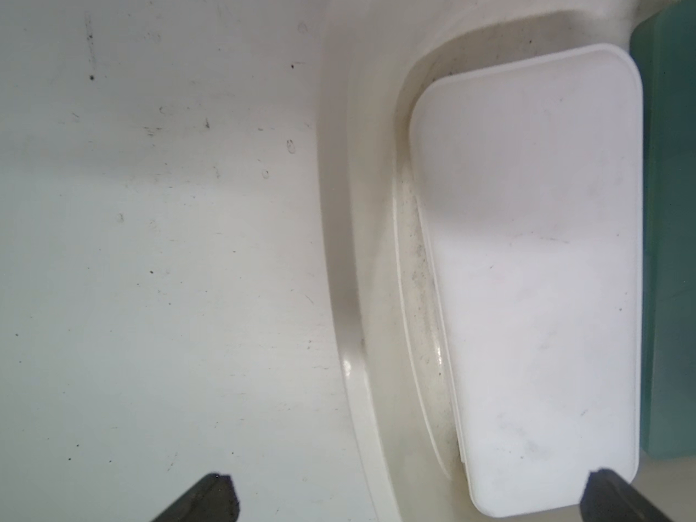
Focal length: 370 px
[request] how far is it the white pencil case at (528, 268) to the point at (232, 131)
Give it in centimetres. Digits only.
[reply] 14.2
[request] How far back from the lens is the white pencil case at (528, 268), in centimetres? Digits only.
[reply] 14.5
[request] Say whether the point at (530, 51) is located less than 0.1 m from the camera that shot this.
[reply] no
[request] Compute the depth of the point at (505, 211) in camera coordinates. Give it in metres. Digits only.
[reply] 0.141
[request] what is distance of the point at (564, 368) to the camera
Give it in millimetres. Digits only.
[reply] 153
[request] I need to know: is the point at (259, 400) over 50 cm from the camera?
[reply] no
